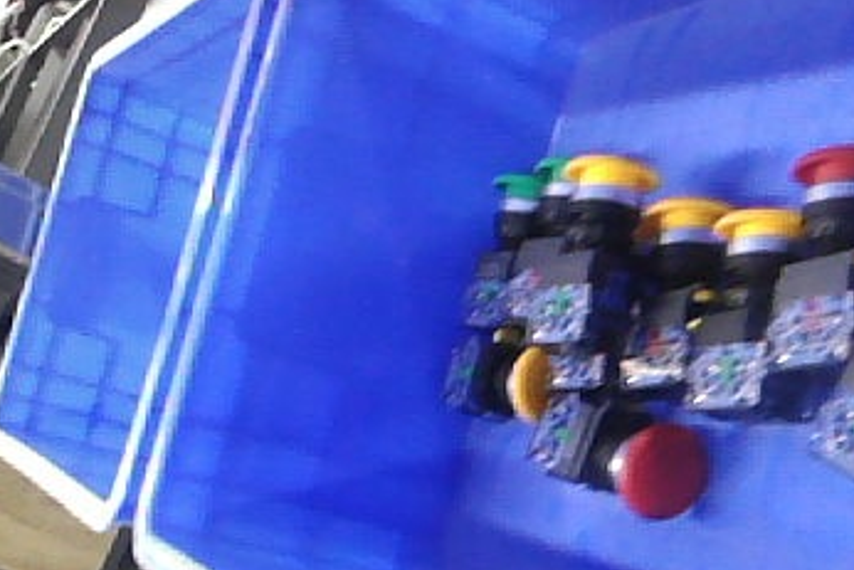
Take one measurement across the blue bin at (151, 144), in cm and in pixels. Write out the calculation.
Real size: about 32.1 cm
Edge pixels: (51, 495), (192, 2)
Apparent size = sqrt((192 - 51)^2 + (495 - 2)^2) = 513 px
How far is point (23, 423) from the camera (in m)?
0.97
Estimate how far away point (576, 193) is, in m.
0.51
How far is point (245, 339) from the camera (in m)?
0.58
